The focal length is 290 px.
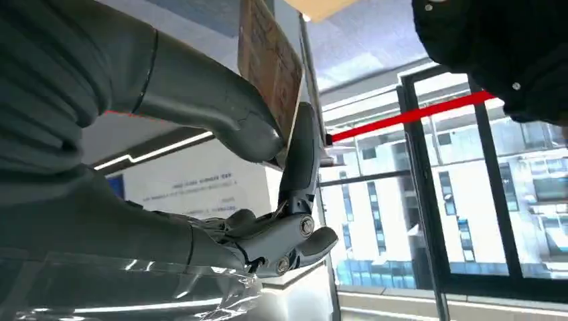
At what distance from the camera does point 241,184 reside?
347.5 centimetres

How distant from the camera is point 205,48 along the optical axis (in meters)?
2.102

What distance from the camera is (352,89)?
3438 mm

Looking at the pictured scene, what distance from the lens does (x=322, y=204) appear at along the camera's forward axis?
411.1cm
